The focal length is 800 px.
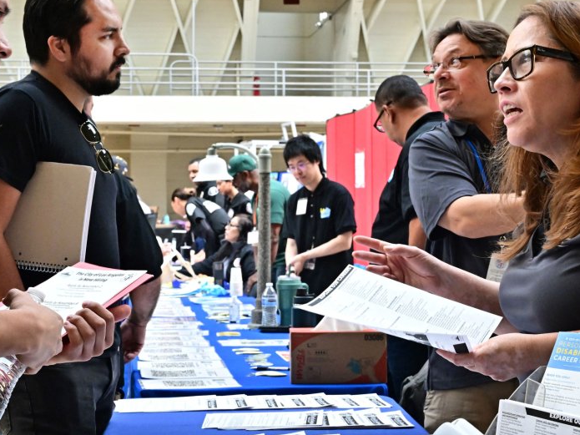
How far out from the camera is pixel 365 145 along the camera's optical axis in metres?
8.39

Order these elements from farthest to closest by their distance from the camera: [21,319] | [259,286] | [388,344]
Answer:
1. [259,286]
2. [388,344]
3. [21,319]

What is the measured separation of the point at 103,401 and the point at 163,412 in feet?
0.62

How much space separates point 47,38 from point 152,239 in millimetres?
602

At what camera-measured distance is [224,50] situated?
18103 mm

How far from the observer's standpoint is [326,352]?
2378 millimetres

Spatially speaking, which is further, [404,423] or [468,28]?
[468,28]

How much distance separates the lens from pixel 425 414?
209 centimetres

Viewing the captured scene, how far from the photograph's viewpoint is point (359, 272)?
1565 millimetres

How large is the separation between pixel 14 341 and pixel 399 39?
18.0 meters

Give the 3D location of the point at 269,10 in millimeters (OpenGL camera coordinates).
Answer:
(-462, 4804, -18599)

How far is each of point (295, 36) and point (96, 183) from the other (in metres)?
18.8

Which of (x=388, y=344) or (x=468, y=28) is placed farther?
(x=388, y=344)

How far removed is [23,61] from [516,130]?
673 inches

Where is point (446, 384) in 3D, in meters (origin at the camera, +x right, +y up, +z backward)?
(0.39, -0.42, -2.02)

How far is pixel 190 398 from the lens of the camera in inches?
88.1

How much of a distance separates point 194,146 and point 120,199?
17306 millimetres

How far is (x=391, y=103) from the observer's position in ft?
10.3

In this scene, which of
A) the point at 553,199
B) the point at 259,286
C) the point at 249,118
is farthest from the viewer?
the point at 249,118

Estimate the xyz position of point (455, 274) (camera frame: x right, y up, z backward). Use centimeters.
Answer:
(35, -12, -170)

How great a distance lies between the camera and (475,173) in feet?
7.36

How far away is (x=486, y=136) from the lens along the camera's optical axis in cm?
230

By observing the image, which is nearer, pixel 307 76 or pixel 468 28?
pixel 468 28
